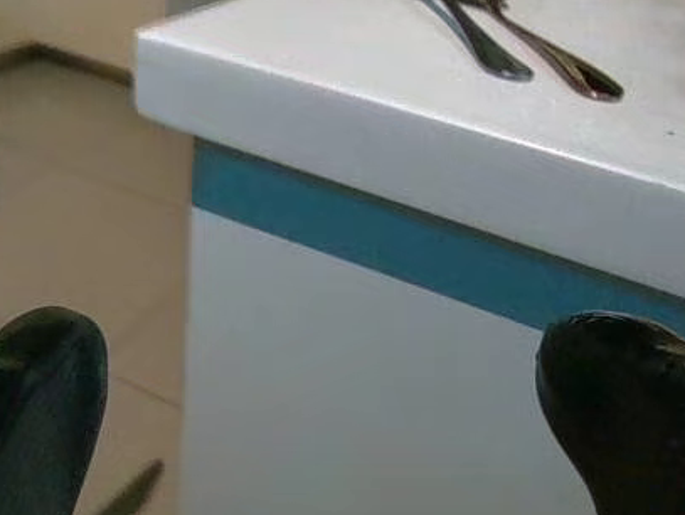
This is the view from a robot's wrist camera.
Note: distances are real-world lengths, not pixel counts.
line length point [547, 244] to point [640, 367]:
163 mm
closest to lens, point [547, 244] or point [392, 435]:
point [547, 244]
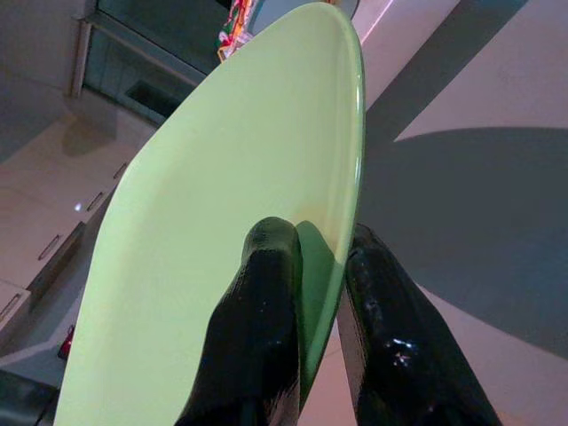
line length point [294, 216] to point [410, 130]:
215 mm
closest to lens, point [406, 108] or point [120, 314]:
point [120, 314]
